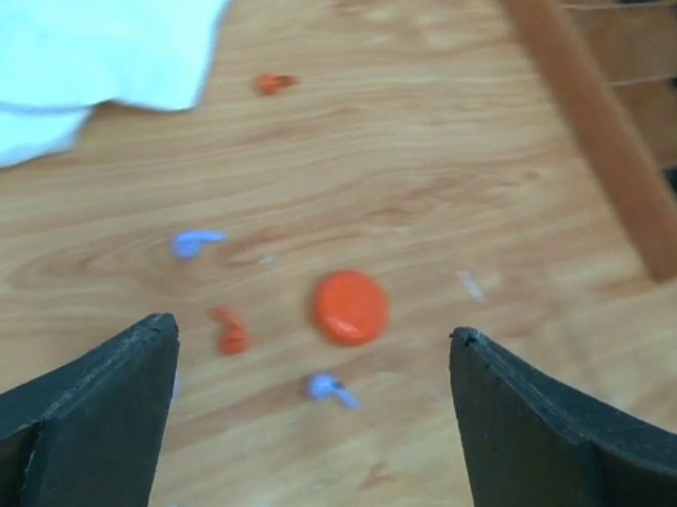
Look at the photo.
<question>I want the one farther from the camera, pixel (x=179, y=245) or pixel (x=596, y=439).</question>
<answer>pixel (x=179, y=245)</answer>
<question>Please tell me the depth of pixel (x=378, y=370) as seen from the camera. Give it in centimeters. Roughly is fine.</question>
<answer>39 centimeters</answer>
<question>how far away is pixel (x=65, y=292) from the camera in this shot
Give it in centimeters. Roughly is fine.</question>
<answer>33 centimeters</answer>
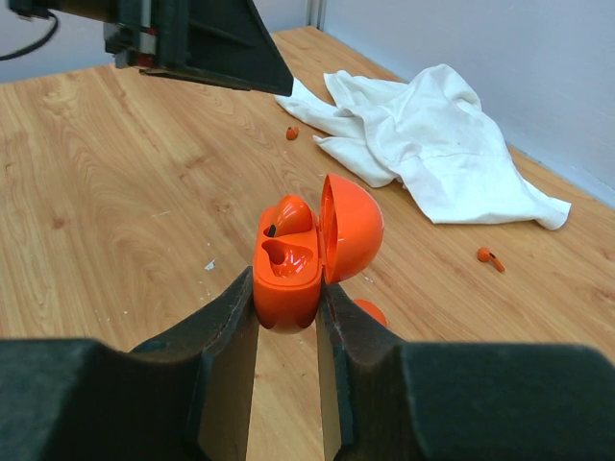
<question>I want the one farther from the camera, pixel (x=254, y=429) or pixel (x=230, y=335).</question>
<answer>pixel (x=254, y=429)</answer>
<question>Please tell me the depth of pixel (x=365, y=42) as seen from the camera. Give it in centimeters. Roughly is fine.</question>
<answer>77 centimeters</answer>
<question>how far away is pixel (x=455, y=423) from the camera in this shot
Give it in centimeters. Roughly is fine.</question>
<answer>3 centimeters</answer>
